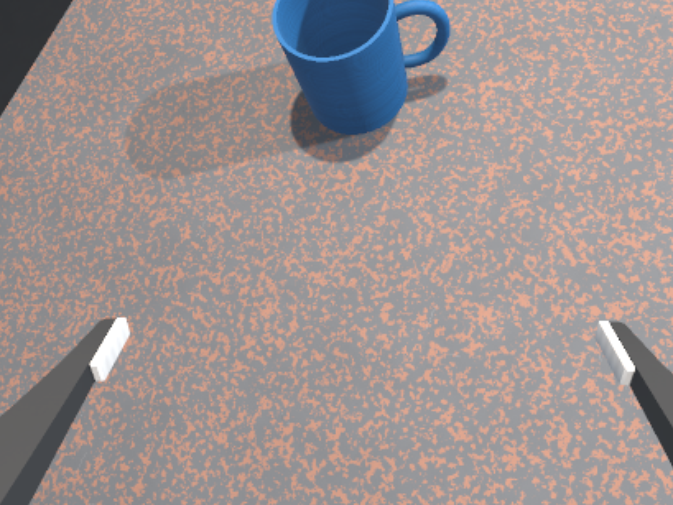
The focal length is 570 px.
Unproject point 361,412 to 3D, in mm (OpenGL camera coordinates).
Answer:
(17, -111, -392)

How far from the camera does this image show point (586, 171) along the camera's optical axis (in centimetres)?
40.8

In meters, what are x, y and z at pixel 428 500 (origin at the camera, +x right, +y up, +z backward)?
(0.060, -0.162, -0.366)

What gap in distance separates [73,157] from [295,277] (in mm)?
242

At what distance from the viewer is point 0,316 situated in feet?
1.572

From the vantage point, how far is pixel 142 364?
1.439 ft

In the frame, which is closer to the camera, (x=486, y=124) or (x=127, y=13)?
(x=486, y=124)

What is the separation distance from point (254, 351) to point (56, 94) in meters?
0.321

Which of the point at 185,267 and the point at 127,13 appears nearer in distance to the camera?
the point at 185,267

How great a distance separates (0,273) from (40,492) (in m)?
0.185

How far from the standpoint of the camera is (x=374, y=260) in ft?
1.388

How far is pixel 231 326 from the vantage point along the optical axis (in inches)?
17.01

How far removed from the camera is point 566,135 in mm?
420

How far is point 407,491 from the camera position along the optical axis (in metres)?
0.370

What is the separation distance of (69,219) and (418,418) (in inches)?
13.25

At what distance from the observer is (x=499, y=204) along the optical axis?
415 millimetres
